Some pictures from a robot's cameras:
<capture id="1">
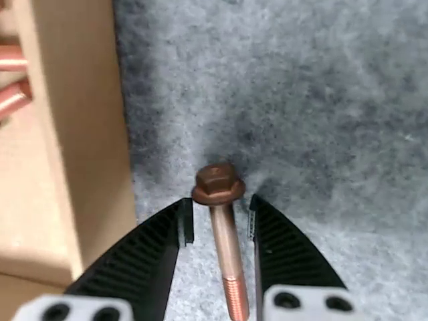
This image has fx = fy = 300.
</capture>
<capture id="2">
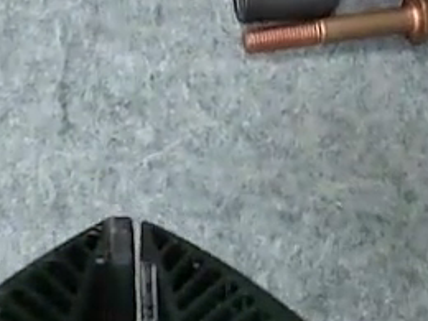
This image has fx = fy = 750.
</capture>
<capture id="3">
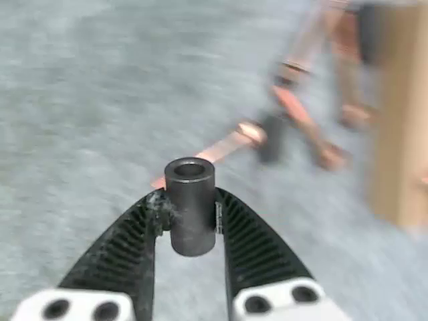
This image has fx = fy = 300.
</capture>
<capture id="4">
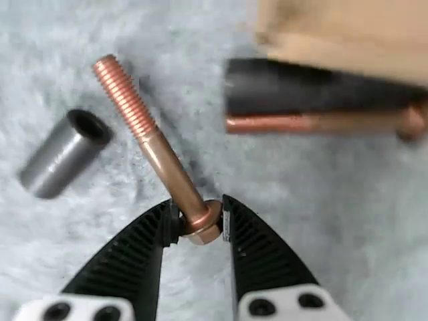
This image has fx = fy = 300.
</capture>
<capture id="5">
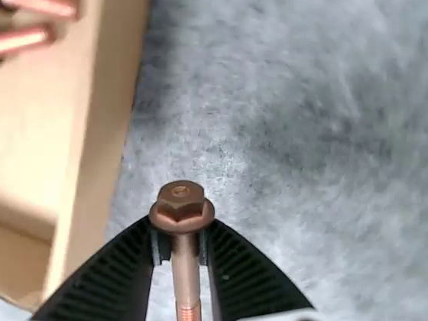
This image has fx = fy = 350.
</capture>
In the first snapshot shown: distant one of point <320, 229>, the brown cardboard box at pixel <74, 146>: point <320, 229>
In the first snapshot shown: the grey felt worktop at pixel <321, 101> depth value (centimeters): 11.4
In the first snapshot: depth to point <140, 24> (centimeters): 12.3
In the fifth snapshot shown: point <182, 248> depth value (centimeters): 11.9
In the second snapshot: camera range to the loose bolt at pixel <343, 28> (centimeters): 27.9
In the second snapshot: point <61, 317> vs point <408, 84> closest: point <61, 317>
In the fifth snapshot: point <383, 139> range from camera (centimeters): 14.5
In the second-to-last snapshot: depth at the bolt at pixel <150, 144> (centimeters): 11.0
